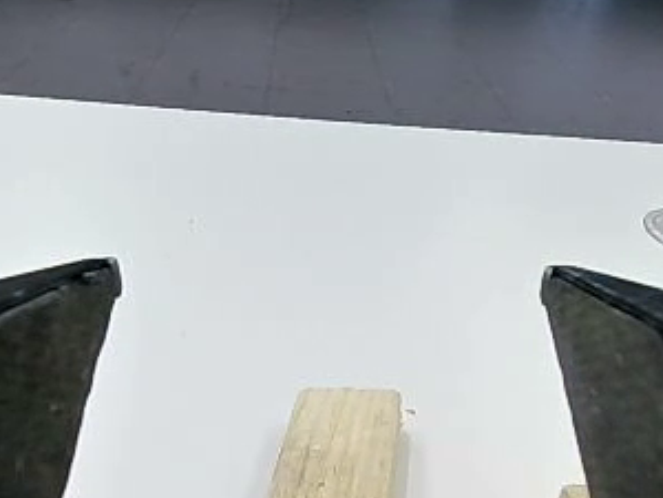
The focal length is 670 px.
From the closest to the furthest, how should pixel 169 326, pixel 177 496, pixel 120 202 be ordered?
pixel 177 496
pixel 169 326
pixel 120 202

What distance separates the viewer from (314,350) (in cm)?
27.3

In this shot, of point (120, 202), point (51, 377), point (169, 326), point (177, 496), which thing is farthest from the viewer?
point (120, 202)

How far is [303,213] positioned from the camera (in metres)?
0.365

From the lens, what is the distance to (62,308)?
8.5cm

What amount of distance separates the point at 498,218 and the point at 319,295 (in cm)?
13.2

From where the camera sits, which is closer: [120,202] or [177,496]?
[177,496]

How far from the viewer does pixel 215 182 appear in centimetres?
38.6

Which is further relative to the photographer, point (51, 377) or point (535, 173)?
point (535, 173)

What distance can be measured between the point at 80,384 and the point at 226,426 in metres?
0.153

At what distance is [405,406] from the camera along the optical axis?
25.1cm

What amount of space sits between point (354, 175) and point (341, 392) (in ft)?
0.676

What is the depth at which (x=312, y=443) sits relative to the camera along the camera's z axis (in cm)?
20.6

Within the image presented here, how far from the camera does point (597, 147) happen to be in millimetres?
479

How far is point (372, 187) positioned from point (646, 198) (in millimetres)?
177

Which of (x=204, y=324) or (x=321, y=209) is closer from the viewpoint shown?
(x=204, y=324)

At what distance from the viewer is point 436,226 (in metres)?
0.366

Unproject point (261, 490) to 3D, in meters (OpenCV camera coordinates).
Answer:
(-0.022, 0.077, 0.215)

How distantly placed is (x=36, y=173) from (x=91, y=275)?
31.3cm

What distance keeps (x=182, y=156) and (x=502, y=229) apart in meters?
0.196

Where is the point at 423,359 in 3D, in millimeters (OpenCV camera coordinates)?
(38, 46, 274)

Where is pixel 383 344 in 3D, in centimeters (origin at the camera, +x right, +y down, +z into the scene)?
(2.2, 4.0, 28.0)

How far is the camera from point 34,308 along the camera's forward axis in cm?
7.8
